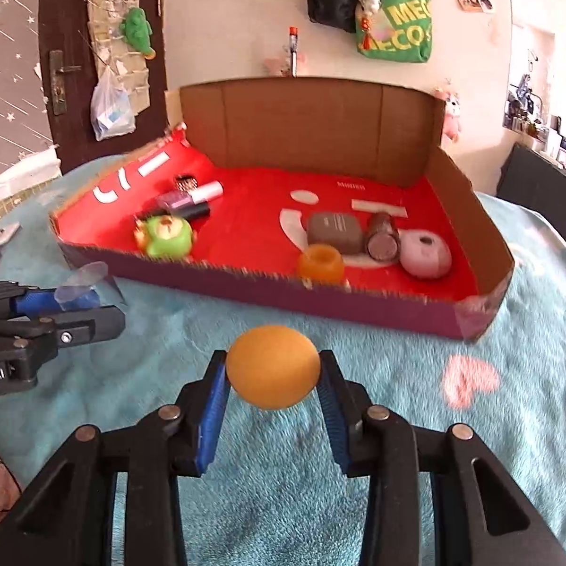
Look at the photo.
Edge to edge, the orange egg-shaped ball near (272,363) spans 0.036 m.
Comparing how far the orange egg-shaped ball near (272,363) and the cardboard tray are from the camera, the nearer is the orange egg-shaped ball.
